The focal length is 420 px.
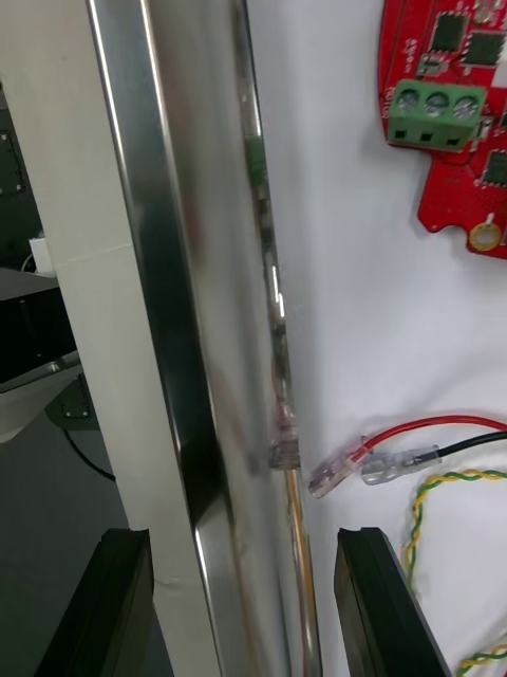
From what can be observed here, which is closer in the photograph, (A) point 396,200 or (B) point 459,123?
(B) point 459,123

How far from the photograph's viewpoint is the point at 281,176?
10.2 centimetres

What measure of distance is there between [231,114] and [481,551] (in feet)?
0.454

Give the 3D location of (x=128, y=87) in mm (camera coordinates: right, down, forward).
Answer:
(-21, -46, 75)

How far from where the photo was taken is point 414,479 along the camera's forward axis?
0.397 ft

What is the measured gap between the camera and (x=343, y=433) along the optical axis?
0.121m

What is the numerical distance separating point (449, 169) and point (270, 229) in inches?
1.65

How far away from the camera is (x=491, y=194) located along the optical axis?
8.9cm

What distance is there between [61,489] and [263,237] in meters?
0.904

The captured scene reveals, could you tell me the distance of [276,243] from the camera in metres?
0.108

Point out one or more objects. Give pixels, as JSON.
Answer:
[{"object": "metal tray", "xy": [160, 264]}]

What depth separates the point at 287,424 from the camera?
0.399 feet

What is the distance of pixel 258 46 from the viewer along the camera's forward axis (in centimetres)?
9.3

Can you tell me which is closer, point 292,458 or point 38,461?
point 292,458

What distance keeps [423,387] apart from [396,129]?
64mm

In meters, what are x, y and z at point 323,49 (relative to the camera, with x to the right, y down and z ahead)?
(0.017, -0.063, 0.091)

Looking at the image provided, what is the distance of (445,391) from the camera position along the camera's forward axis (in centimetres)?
11.0

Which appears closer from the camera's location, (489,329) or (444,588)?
(489,329)
